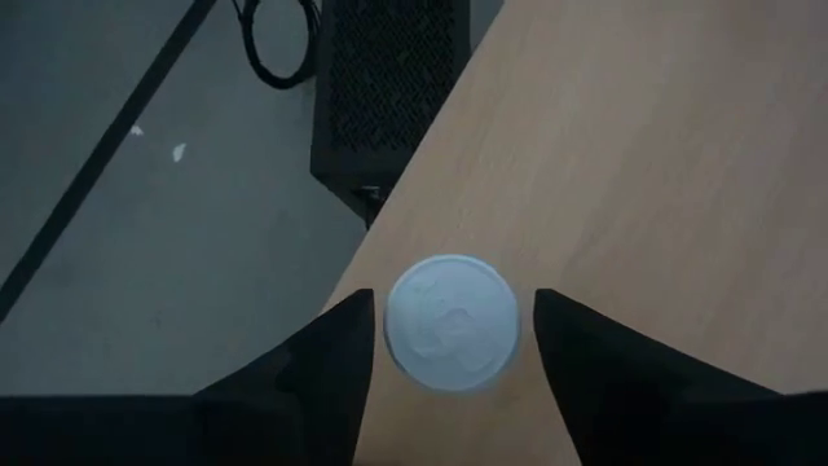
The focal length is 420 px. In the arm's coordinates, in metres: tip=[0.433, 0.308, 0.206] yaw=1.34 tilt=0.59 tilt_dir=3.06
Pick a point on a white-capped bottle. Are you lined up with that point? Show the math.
White-capped bottle: pixel (452, 322)
Going straight down, the gripper lands at: (456, 309)
Offset right in the image ≈ 0.000 m
Offset up in the image ≈ -0.003 m
Image right, in the arm's axes = (cos(yaw), sin(yaw)) = (cos(1.34), sin(1.34)) = (0.229, 0.973)
Image up, in the arm's axes = (-sin(yaw), cos(yaw)) = (-0.973, 0.229)
Move = offset right × image right + offset up × image up = 0.000 × (0.229, 0.973) + (-0.003) × (-0.973, 0.229) = (0.003, -0.001) m
New position = tip + move = (0.433, 0.308) + (0.003, -0.001) = (0.436, 0.307) m
Distance to move = √(0.003² + (-0.001)²) = 0.003 m
Lined up (within 0.02 m)? 0.003 < 0.02, so yes
